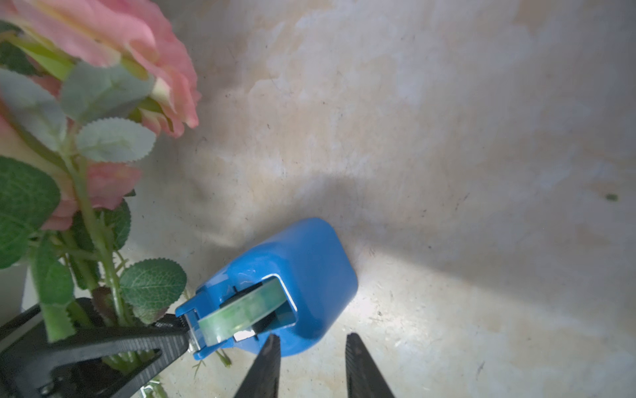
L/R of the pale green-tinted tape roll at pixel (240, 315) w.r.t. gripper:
left
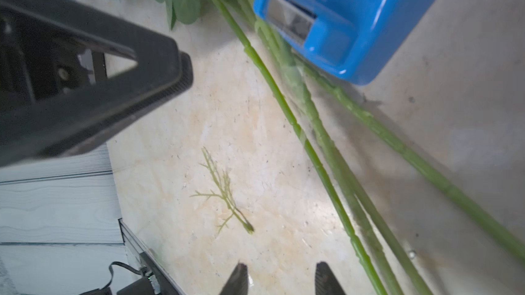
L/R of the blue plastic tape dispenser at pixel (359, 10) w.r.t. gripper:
right
